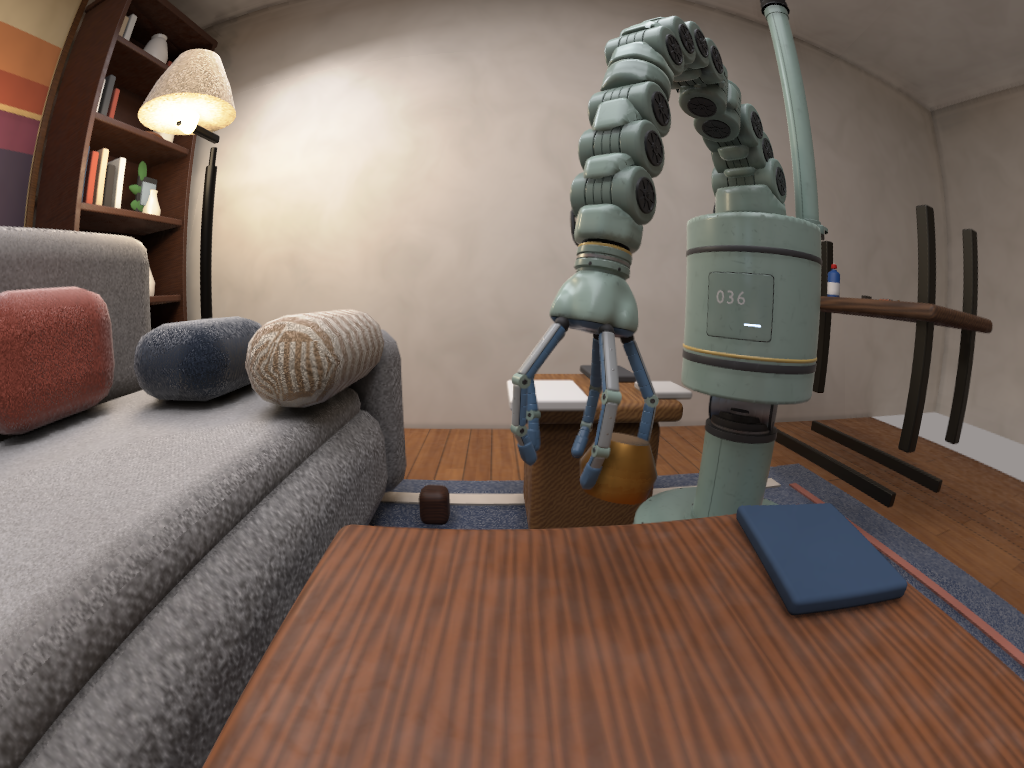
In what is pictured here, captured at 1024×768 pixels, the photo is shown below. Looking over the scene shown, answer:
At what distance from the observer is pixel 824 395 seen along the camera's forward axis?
252.0 centimetres

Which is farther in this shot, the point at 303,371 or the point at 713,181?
the point at 303,371

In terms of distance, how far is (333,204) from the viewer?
216.1 cm

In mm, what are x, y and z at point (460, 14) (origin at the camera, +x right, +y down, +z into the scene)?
(-322, -2311, 1933)

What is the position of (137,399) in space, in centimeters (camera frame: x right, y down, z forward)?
(-118.8, 4.9, 97.7)

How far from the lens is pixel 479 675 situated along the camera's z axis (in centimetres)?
31.2

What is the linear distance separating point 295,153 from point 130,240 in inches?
52.27

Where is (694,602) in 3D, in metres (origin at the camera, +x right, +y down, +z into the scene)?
(0.202, 0.242, 0.397)

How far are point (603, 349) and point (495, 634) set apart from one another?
296 millimetres

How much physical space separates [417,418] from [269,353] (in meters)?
1.649

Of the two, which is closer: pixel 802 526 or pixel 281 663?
pixel 281 663

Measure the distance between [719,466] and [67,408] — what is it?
1596 mm

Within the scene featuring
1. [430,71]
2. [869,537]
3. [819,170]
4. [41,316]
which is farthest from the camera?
[819,170]

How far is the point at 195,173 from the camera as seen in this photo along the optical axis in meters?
2.043

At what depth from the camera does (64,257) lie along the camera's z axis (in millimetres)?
737

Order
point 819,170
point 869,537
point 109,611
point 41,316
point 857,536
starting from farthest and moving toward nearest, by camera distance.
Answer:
point 819,170 > point 869,537 > point 41,316 > point 857,536 > point 109,611

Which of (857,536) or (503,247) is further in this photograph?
(503,247)

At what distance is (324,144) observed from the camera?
6.825 ft

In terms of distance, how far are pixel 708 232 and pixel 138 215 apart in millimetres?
2534

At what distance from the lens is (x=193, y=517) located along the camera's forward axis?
1.507 ft

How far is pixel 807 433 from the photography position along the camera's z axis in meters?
2.273

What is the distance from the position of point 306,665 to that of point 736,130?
95.4cm

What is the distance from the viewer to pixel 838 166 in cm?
218.4
